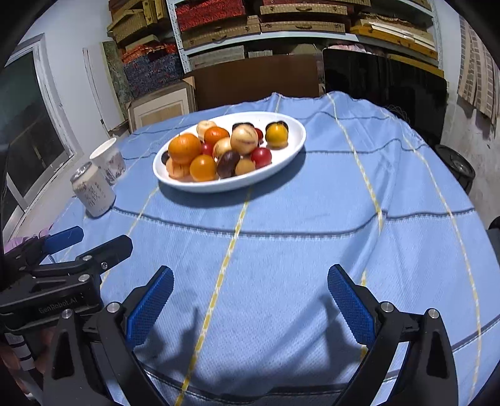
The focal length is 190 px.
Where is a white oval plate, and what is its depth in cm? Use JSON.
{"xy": [243, 179], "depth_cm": 21.2}
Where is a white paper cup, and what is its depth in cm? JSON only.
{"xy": [106, 155], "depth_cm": 29.3}
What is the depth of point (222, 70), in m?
0.996
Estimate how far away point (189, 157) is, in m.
0.238
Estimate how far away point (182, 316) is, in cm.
14.7
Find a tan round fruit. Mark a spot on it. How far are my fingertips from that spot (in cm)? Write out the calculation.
Where the fingertips would meet: pixel (252, 265), depth ~ 12.9 cm
Tan round fruit: pixel (243, 137), depth ~ 23.3 cm
Ahead = object depth - fingertip depth = 23.3 - 12.9 = 10.4 cm
Right of the fingertips ~ -1.1 cm
Down from the fingertips ~ -13.3 cm
Total distance = sqrt(ahead**2 + right**2 + down**2) = sqrt(10.4**2 + (-1.1)**2 + (-13.3)**2) = 16.9 cm
